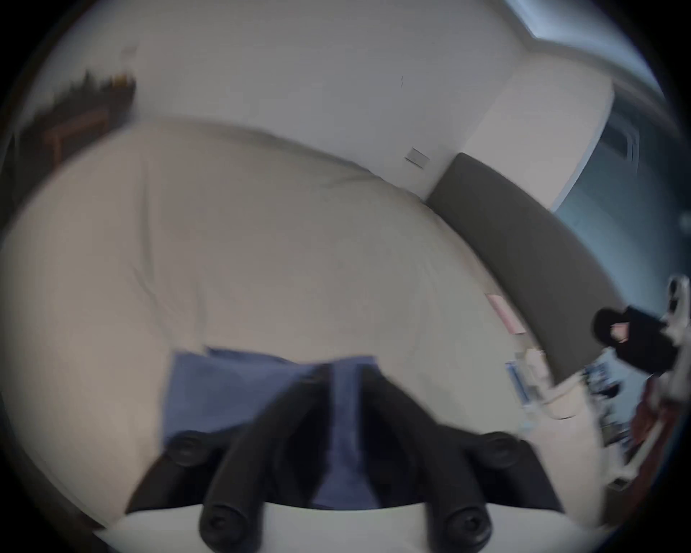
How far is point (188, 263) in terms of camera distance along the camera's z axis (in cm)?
25.5

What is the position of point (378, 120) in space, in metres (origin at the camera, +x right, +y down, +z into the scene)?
(0.205, -0.969, 1.015)

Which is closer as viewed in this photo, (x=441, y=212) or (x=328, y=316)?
(x=328, y=316)

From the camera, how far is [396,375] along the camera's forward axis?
0.29 m

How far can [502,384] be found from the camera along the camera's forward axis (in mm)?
379

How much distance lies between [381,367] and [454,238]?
1.06 m

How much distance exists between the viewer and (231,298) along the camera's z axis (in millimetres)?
258

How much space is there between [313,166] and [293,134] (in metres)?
0.43

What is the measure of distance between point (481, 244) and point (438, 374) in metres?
0.98

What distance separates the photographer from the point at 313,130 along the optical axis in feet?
3.30

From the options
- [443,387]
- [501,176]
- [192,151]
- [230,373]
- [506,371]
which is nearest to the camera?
[230,373]

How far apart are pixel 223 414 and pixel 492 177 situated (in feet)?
4.92

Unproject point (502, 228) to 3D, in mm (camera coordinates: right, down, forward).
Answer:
(859, -266, 884)

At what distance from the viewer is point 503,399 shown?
0.34m

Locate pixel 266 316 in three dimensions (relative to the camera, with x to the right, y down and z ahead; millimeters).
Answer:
(-110, 55, 267)

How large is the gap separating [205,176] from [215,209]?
6.80 inches

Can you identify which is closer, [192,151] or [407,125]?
[192,151]

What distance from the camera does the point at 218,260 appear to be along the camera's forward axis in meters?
0.29

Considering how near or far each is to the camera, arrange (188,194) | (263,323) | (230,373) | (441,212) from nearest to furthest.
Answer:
(230,373) < (263,323) < (188,194) < (441,212)

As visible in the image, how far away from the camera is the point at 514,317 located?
27.34 inches

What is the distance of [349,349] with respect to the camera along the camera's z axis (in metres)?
0.29

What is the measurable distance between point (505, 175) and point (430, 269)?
987 millimetres

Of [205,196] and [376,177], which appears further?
[376,177]
